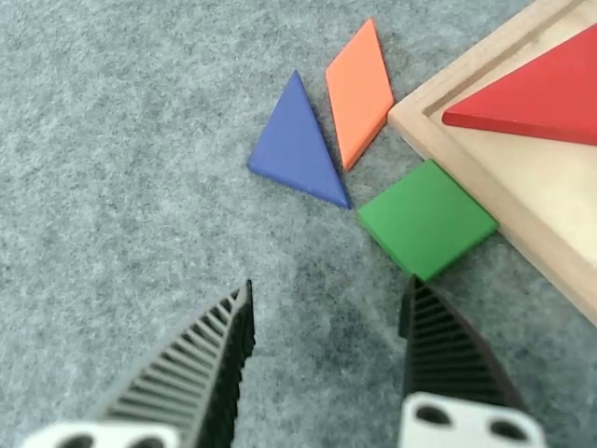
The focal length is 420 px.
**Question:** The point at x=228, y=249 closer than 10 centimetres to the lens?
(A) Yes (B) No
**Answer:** B

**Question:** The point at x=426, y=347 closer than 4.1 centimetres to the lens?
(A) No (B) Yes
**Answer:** A

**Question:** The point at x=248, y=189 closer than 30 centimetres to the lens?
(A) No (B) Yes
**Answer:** B

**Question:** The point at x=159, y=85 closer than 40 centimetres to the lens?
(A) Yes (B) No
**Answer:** A

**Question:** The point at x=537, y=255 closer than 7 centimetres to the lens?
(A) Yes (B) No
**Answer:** B

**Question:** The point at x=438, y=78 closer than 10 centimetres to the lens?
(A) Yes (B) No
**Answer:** B

